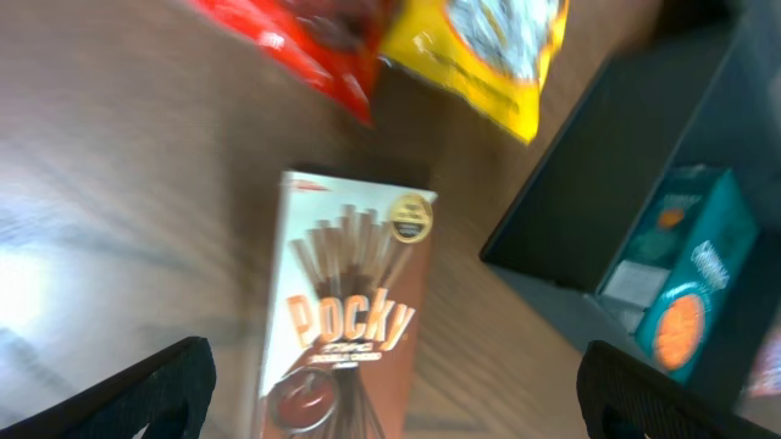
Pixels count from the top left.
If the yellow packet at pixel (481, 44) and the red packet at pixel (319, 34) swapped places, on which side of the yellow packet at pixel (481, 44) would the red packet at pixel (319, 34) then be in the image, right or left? Right
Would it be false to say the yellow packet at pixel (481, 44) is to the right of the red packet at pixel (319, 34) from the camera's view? No
